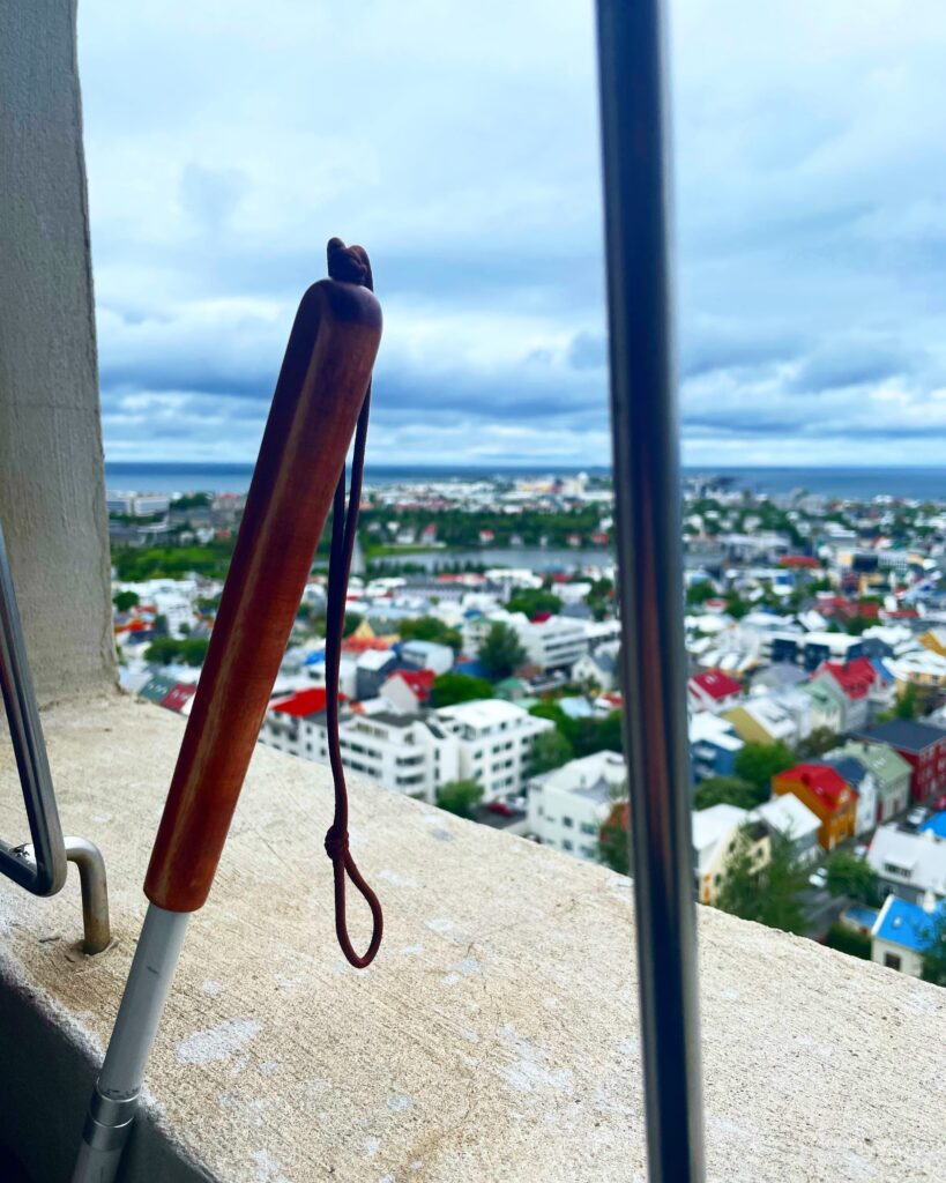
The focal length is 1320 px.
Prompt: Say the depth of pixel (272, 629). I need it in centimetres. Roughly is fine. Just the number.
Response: 42

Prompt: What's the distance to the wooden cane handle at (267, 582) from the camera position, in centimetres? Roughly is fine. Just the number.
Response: 42

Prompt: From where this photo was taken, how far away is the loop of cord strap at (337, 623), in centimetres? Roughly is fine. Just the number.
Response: 44

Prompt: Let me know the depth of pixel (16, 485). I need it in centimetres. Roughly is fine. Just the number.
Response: 83

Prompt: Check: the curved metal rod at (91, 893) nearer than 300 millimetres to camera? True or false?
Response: False.

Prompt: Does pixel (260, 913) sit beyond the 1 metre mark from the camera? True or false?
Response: False.

